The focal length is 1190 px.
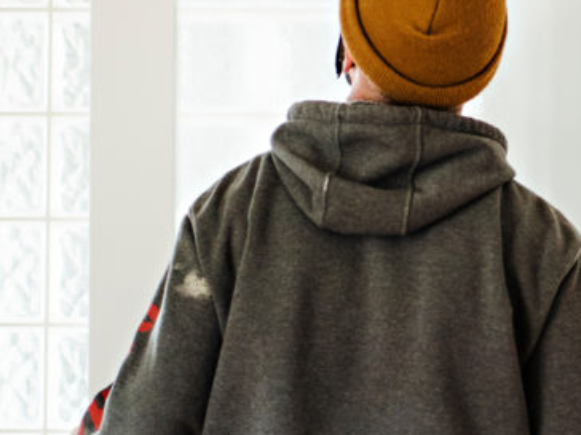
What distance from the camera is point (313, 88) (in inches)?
66.0

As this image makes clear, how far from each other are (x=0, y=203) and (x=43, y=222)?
0.07m

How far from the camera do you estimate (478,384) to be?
1.08 meters

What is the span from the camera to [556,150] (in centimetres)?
161

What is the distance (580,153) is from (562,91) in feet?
0.29

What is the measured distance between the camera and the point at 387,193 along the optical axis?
1.08m

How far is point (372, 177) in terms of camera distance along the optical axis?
1098mm

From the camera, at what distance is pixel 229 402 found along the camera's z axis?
1.13m

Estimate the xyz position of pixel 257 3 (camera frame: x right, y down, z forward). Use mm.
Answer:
(-43, -296, 1681)

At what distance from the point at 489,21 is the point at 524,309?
0.27 metres

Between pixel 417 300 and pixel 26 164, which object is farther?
pixel 26 164

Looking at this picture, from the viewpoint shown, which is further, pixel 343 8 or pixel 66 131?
pixel 66 131

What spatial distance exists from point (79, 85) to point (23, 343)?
1.32 ft

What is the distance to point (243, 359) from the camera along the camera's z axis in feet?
3.68

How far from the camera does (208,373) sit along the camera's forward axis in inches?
45.5

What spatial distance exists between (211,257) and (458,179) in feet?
0.81

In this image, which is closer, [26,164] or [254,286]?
[254,286]

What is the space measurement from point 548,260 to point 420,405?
181 millimetres

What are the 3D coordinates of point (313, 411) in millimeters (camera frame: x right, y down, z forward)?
(22, 180, 1114)

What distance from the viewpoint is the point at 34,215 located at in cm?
191

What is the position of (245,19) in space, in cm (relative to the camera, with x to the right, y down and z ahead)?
(-6, -27, 169)
